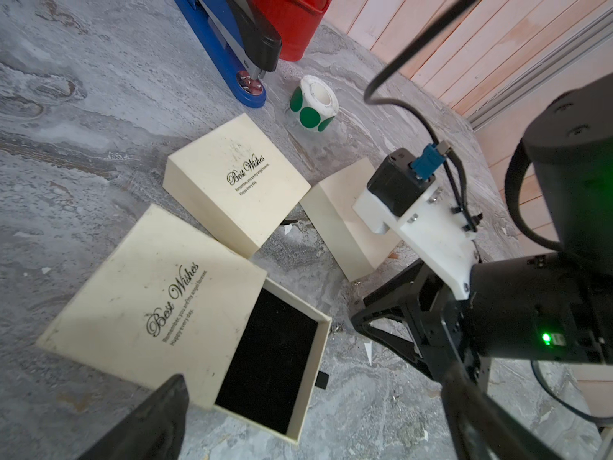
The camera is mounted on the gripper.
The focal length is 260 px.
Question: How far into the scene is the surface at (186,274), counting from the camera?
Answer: 5.7 in.

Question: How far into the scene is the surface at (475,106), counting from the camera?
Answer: 27.9 in.

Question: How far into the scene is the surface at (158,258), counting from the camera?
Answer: 5.6 in.

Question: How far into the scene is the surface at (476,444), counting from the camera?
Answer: 3.0 in.

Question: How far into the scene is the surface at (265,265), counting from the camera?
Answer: 8.3 in.

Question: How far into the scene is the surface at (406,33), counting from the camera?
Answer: 20.3 in.

